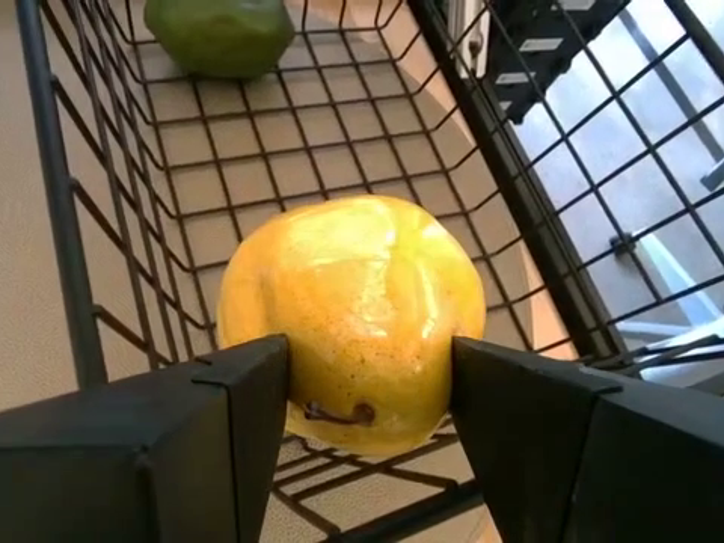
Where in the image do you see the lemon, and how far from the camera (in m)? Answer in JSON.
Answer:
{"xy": [350, 320], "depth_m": 0.108}

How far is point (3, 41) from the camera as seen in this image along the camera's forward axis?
0.257 metres

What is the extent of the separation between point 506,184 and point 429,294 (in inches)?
8.09

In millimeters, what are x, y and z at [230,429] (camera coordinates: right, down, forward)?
(-18, 21, 64)

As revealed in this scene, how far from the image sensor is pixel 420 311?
11.1 cm

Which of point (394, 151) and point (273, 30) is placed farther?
point (394, 151)

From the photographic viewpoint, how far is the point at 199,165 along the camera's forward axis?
0.255 meters

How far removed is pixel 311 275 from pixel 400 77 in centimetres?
25.5

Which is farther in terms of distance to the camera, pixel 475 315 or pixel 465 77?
pixel 465 77

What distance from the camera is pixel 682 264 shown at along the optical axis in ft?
4.019

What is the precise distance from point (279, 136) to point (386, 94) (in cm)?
8.6

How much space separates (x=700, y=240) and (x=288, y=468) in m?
1.405

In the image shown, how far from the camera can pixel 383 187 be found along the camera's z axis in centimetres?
28.6

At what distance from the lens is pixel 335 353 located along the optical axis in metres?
0.107

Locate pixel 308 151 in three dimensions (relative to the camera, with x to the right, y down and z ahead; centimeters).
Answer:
(-3.1, -6.9, 28.0)

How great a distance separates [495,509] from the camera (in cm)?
9.3

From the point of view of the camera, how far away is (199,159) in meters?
0.257

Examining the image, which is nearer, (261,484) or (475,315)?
(261,484)
